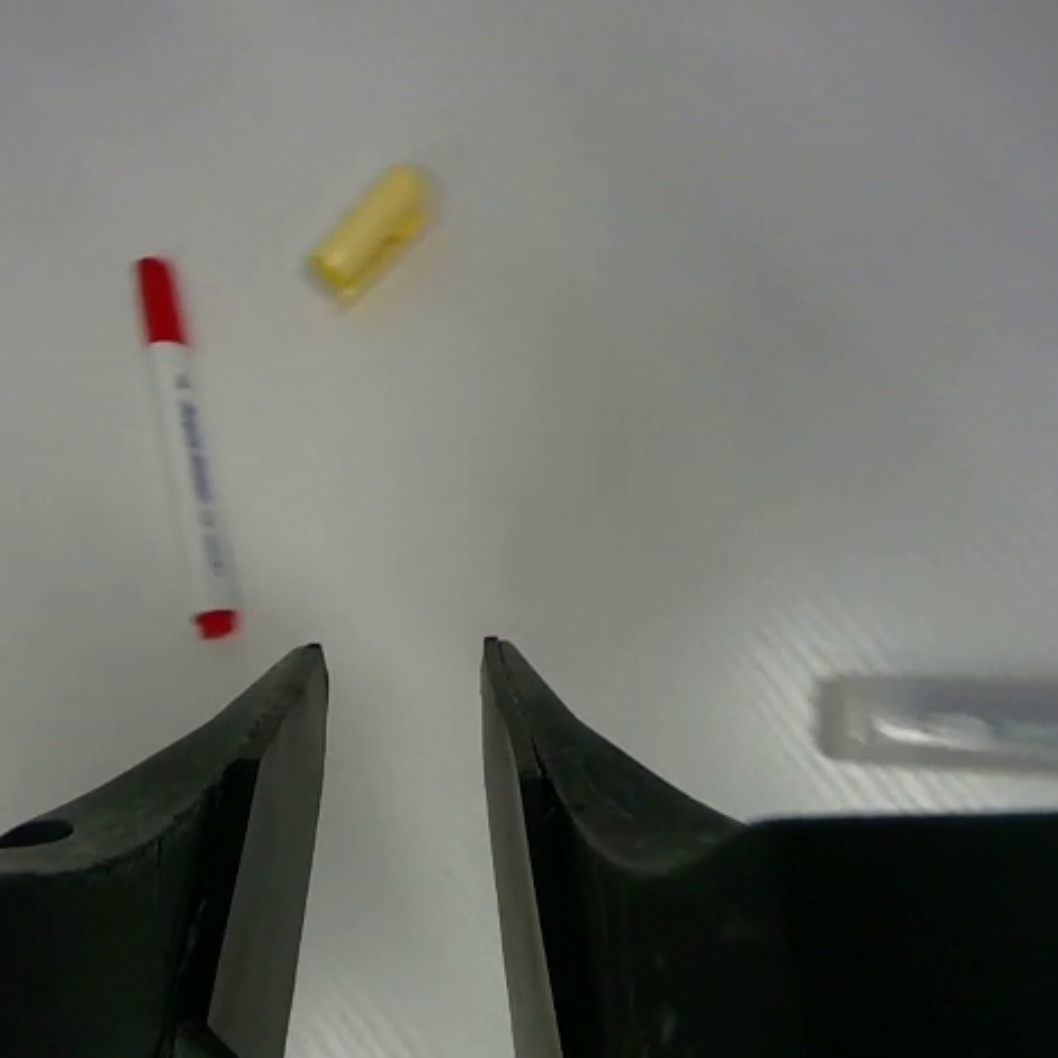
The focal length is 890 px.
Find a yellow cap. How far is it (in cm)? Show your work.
Location: (388, 219)
Endpoints: (327, 285), (425, 176)
Size in the image = √((425 - 327)² + (285 - 176)²) = 147 px
Physical size ≈ 4.8 cm
Distance = focal length · physical size / size in the image = 890 · 4.8 / 147 = 29.1 cm
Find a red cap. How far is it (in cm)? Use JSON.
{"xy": [156, 271], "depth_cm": 29.0}
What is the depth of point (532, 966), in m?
0.072
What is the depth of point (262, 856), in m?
0.093
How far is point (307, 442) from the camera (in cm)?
27.3
